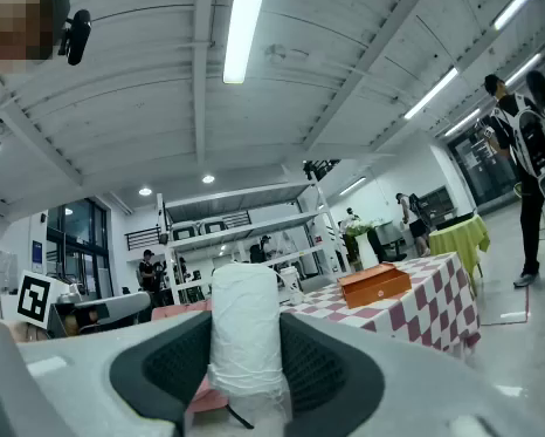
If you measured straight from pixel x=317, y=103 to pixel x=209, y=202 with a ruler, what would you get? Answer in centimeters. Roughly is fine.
214 cm
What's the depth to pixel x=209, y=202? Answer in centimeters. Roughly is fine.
199 cm
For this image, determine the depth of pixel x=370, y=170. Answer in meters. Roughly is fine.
5.11 m
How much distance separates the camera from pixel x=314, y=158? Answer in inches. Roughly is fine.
137 in
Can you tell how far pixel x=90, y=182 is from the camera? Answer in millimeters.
1862 mm
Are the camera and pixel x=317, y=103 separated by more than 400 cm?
No
